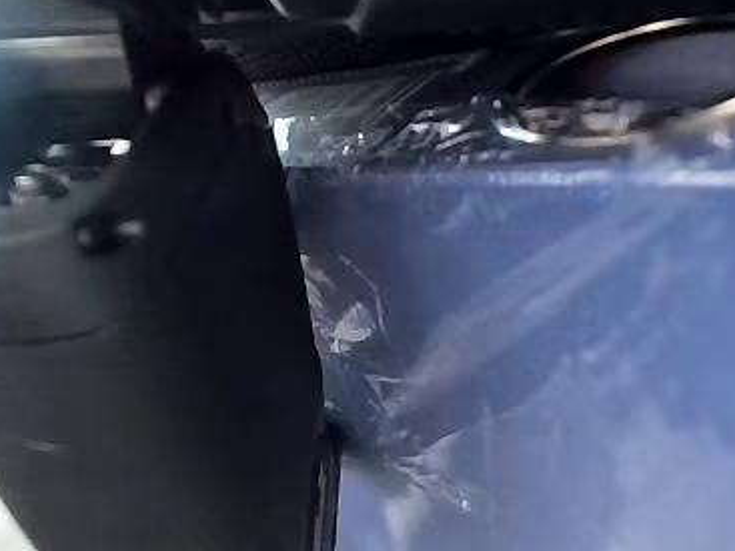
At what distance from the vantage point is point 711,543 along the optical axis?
2.67 inches

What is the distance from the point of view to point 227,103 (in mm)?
52

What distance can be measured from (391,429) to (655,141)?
5.4 cm

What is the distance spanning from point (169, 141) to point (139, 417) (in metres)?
0.025

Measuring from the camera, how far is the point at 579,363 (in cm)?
6.4

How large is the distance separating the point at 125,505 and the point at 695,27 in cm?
7.1

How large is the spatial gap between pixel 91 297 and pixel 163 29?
0.074 ft

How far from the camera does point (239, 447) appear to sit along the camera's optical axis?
0.209 feet

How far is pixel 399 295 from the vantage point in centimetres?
7.2

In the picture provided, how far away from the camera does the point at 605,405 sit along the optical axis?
65 millimetres

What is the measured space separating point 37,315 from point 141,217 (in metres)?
0.012

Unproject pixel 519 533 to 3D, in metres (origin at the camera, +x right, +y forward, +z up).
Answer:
(0.021, 0.086, -0.035)

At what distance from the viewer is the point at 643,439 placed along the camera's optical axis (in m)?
0.064

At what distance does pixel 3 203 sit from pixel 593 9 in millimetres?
52

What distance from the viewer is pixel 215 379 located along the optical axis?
2.29 inches

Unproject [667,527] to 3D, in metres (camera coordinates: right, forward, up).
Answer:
(0.034, 0.070, -0.028)

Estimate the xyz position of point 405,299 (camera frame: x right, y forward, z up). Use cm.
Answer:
(0.5, 7.2, -0.3)

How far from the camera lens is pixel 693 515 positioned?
6.7cm
